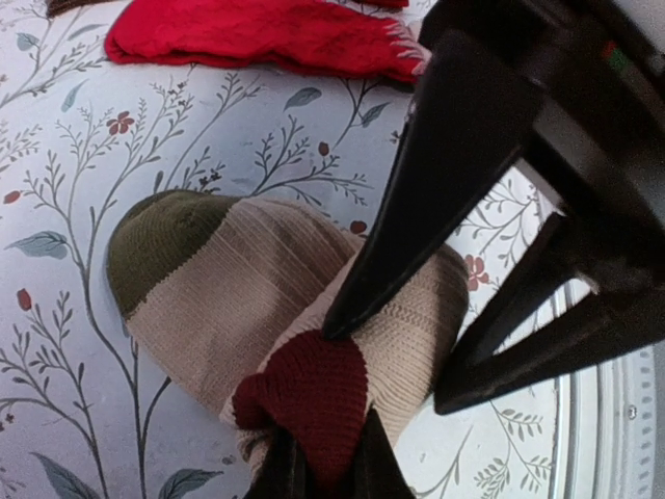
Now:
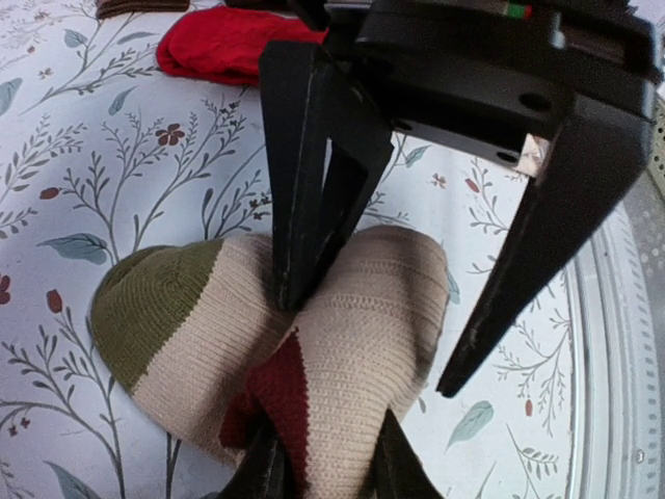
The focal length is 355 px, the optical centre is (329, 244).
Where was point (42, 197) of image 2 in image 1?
[5, 201]
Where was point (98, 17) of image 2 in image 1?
[48, 16]
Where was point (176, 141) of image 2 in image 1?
[126, 129]
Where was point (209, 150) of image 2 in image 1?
[158, 133]
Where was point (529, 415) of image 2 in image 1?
hidden
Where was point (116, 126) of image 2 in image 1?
[69, 122]
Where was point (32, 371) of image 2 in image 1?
[11, 368]
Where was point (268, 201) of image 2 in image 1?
[218, 176]
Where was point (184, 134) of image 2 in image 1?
[133, 121]
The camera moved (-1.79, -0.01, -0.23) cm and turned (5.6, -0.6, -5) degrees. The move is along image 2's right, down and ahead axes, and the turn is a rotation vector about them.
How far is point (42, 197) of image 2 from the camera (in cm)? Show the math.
Match in image 1: (5, 201)
Lens distortion: too large to triangulate
Depth by eye ≈ 11.7 cm
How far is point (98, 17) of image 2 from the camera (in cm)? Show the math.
Match in image 1: (48, 16)
Lens distortion: too large to triangulate
Depth by eye ≈ 17.6 cm
